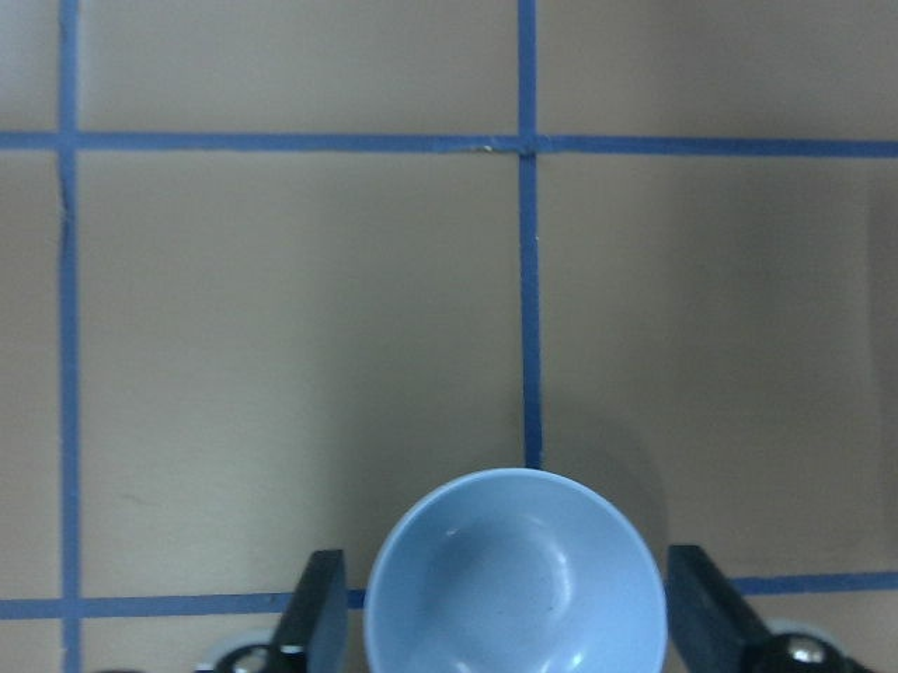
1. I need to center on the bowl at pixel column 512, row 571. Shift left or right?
right
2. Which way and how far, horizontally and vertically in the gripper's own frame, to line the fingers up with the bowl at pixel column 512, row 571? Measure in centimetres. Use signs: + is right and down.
[2.1, 9.4]
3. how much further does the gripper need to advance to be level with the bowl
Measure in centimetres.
19.5
